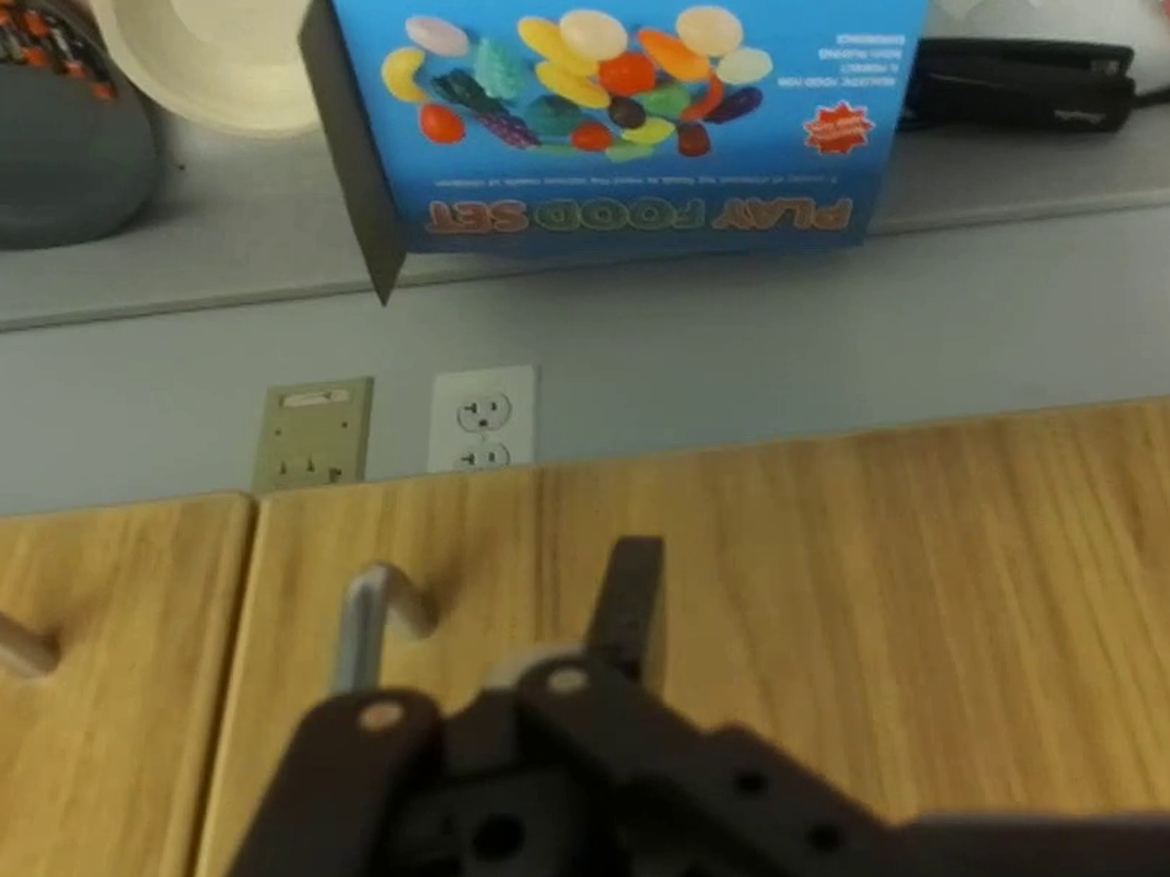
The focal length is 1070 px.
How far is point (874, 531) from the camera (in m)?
0.221
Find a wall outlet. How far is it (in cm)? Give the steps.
Position in the image: (315, 420)
Endpoints: (259, 441), (367, 429)
Size in the image = √((367 − 259)² + (441 − 429)²) = 109 px
Actual size ≈ 6.9 cm
Distance = focal length × actual size / size in the image = 1070 × 6.9 / 109 = 67.7 cm
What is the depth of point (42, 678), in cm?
21.4
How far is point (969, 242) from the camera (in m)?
0.732
